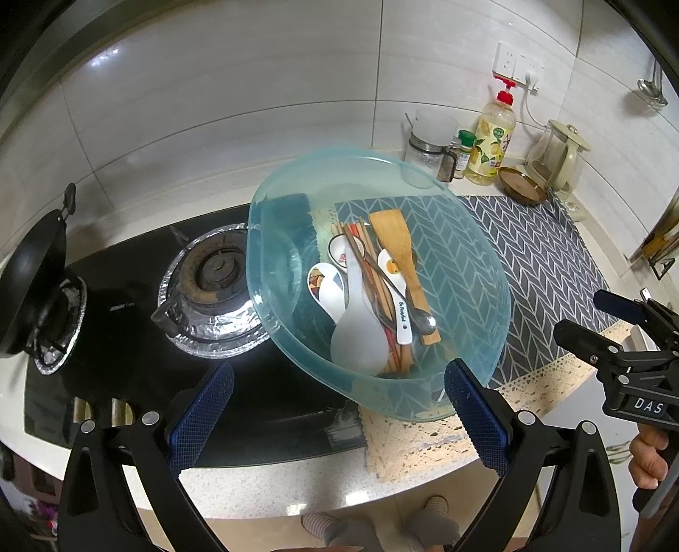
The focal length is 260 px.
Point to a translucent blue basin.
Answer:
(467, 276)

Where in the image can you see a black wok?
(34, 276)

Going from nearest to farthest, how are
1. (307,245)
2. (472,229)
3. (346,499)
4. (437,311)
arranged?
(346,499), (472,229), (437,311), (307,245)

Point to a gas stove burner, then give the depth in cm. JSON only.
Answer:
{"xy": [212, 271], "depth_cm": 31.6}

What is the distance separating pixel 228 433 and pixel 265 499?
85 mm

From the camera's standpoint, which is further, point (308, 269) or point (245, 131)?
point (245, 131)

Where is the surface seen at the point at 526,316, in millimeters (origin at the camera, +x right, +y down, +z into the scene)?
(282, 41, 324)

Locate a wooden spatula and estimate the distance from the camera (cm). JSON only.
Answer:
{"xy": [399, 254], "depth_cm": 33.2}

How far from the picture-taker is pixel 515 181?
0.51 m

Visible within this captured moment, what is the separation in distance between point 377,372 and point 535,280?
33.1 cm

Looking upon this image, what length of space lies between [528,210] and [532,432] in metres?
0.60

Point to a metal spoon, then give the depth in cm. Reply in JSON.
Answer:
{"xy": [425, 320], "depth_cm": 28.2}

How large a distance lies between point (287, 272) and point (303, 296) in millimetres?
45

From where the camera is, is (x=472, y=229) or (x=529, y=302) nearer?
(x=472, y=229)

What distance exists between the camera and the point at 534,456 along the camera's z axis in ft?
0.15

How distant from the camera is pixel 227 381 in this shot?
10.2 centimetres

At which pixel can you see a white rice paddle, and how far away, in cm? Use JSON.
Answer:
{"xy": [357, 327], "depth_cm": 28.4}

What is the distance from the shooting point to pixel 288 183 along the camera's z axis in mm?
315

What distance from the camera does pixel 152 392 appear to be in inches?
10.00

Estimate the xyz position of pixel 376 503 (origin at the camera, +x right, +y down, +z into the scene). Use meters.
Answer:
(0.136, 0.820, 0.746)

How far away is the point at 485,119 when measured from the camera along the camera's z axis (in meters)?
0.39

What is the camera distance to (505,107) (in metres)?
0.36

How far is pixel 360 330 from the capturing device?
0.926 feet
